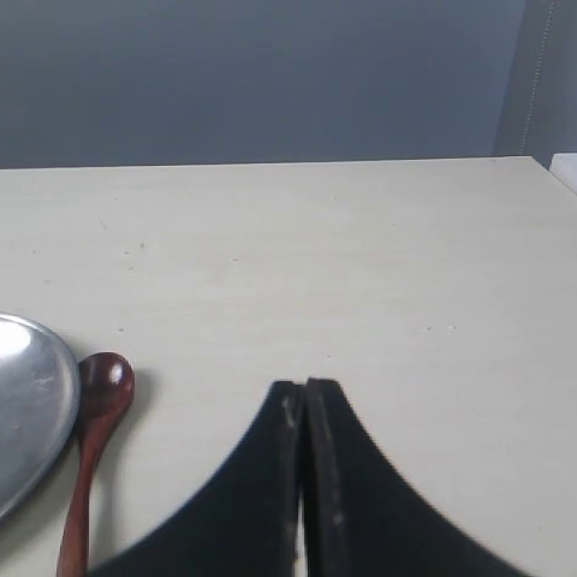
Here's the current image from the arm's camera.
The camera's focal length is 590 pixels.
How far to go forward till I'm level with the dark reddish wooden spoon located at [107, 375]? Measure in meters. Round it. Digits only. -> 0.21
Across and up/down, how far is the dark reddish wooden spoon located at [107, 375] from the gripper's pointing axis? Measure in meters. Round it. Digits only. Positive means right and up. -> -0.12, -0.12
